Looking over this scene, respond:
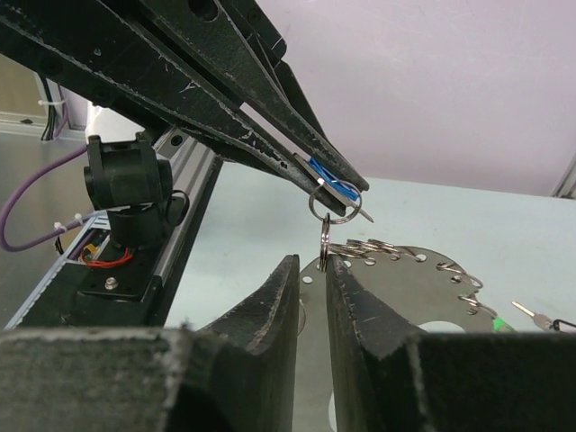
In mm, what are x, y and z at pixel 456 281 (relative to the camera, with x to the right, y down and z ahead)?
(232, 90, 516)

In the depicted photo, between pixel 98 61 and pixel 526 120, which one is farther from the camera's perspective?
pixel 526 120

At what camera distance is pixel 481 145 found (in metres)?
0.74

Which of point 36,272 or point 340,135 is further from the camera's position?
point 340,135

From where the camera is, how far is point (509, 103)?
68.5 cm

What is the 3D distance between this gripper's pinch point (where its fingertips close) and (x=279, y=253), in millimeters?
389

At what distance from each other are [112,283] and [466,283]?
448 mm

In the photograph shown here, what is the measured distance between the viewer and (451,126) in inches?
28.42

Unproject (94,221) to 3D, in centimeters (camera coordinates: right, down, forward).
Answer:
(-26.8, 0.8, 55.4)

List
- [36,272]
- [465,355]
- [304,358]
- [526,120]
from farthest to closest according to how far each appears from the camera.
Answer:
[526,120], [36,272], [304,358], [465,355]

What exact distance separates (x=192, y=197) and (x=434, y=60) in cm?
47.1

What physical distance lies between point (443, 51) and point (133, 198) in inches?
21.59

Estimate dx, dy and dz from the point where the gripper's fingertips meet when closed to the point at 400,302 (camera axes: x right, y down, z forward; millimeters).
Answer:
(133, 92, 331)

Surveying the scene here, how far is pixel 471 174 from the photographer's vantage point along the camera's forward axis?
0.78 metres

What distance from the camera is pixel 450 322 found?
458 millimetres

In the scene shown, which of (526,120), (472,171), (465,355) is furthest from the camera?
(472,171)

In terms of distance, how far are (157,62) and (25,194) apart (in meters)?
0.59

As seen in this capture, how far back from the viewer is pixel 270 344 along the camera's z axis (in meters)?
0.07

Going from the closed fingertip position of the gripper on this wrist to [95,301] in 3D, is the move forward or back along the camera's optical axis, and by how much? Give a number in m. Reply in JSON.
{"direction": "forward", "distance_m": 0.292}

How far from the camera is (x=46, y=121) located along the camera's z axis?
764 millimetres

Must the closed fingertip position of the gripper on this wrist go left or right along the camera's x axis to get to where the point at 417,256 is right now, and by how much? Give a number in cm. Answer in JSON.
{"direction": "right", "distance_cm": 17.8}

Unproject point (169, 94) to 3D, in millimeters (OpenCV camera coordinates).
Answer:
(-37, -38, 124)

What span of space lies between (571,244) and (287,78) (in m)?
0.64

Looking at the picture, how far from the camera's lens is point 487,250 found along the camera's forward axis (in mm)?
576

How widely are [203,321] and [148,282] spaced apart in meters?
0.08

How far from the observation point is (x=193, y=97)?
0.12 meters

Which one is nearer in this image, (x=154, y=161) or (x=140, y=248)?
(x=154, y=161)
